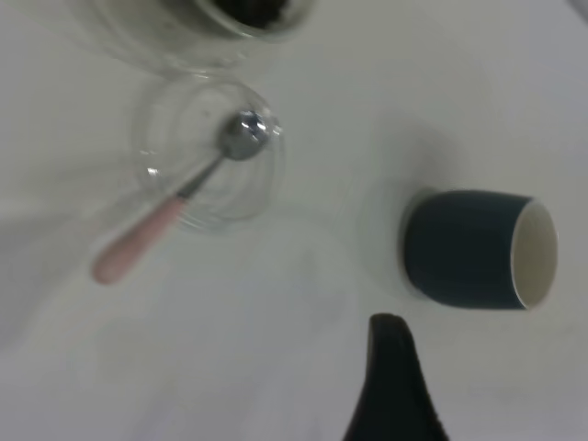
further back: the point at column 133, row 339 or the point at column 369, row 41 ... The point at column 369, row 41.
further back: the point at column 291, row 78 or the point at column 548, row 15 ... The point at column 548, row 15.
further back: the point at column 429, row 311 or the point at column 155, row 101 ... The point at column 429, row 311.
depth at the point at column 527, row 286 ... 43.0 centimeters.
3D dist the point at column 548, row 15 to the point at column 527, row 286 ... 35.8 centimeters.
